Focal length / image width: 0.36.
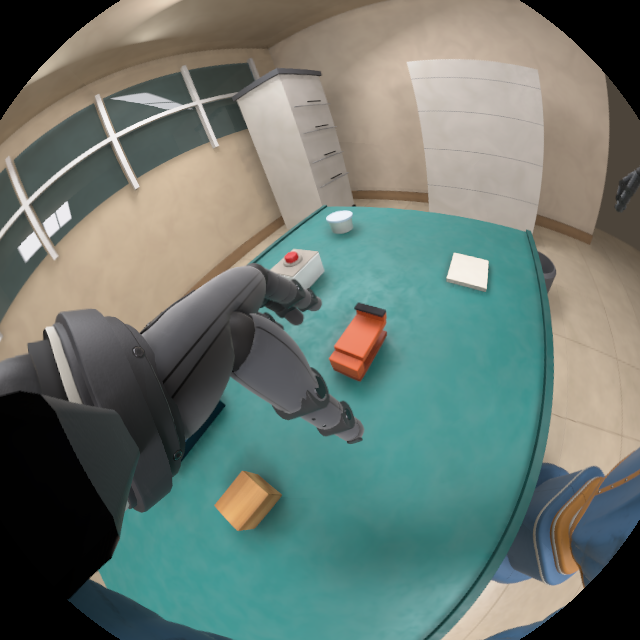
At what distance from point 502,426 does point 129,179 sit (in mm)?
2822

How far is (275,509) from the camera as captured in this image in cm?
25.3

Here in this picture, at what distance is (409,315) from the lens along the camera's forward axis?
437 mm

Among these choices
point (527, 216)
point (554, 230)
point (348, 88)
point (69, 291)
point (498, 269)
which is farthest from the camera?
point (348, 88)

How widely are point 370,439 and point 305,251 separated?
476 millimetres

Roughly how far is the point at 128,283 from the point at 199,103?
84.71 inches

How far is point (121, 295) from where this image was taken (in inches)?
65.98

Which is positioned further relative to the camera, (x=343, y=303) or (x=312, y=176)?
(x=312, y=176)

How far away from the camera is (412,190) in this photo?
261.5 cm

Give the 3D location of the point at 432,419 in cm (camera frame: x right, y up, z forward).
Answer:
(17.0, -15.0, 29.1)

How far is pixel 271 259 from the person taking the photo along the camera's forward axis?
755 millimetres

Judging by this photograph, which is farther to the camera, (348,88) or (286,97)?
(348,88)

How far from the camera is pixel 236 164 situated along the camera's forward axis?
224.5cm

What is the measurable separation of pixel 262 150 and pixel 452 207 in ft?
7.383

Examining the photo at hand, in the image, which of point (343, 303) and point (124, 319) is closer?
point (343, 303)

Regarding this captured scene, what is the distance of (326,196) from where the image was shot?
2376mm

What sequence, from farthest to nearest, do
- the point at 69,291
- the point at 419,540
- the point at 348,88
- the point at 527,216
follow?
the point at 348,88 → the point at 527,216 → the point at 69,291 → the point at 419,540

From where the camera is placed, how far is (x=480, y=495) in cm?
18.8

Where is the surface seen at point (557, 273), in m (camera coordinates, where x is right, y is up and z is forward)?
(2.167, 0.424, 1.224)

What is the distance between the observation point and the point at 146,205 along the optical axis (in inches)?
63.51

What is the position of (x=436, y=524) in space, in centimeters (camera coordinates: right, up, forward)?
(15.4, -27.0, 18.4)

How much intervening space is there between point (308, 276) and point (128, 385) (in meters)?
0.546

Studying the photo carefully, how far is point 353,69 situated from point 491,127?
1.894 m
